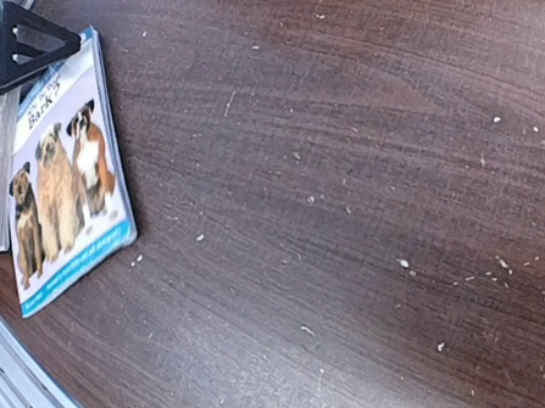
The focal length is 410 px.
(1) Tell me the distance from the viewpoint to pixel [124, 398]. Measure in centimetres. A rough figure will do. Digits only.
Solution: 24
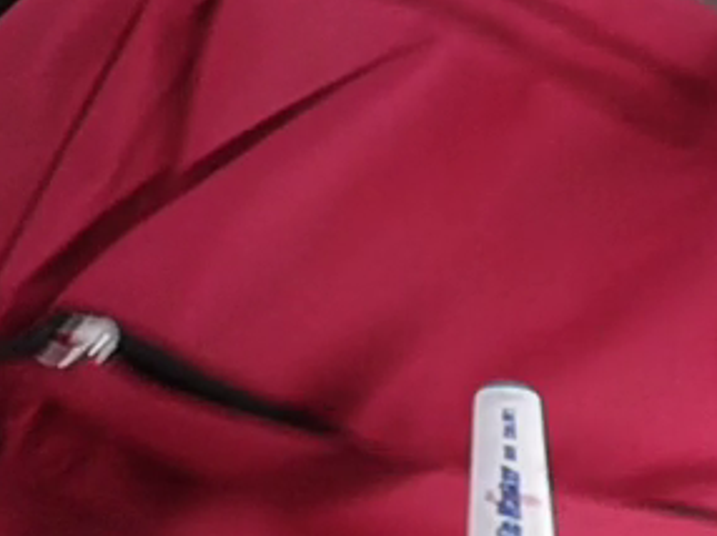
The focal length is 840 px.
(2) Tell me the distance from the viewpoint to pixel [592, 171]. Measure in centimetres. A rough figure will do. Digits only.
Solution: 26
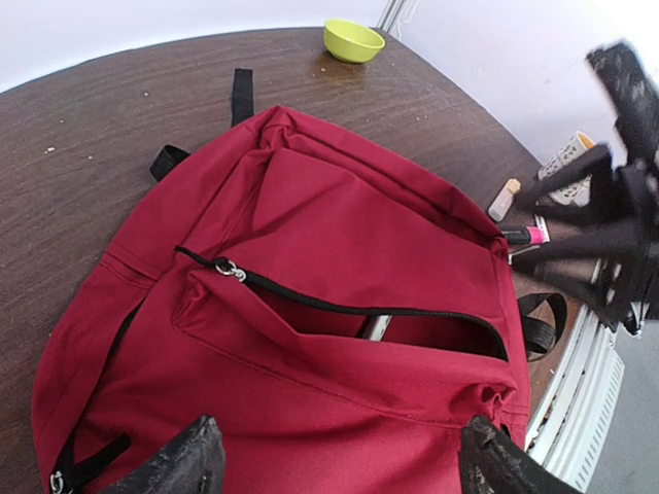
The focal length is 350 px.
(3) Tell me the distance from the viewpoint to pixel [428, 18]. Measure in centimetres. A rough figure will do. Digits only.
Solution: 69
